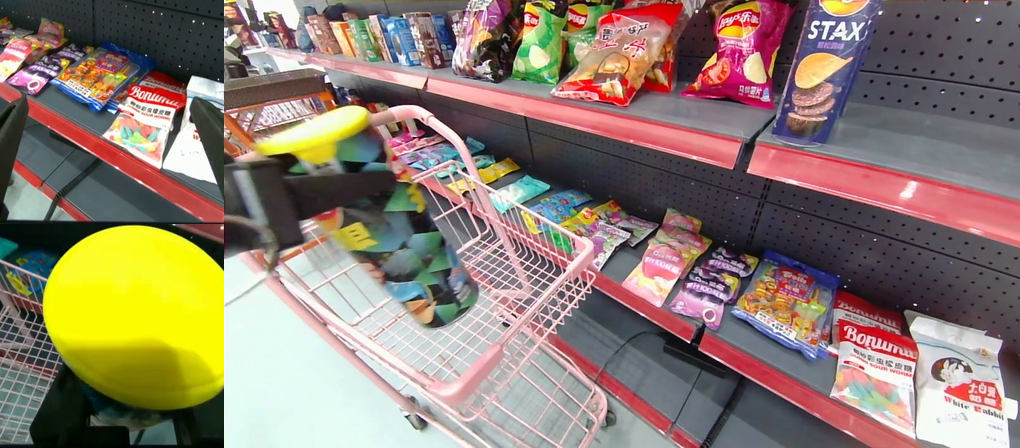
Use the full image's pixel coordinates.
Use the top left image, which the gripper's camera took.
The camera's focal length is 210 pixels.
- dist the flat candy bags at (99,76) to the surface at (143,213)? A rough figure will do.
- 0.51 m
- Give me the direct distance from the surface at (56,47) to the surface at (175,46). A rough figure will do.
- 0.36 m
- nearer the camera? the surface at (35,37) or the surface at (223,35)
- The surface at (223,35)
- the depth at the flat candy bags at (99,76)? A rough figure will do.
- 0.52 m
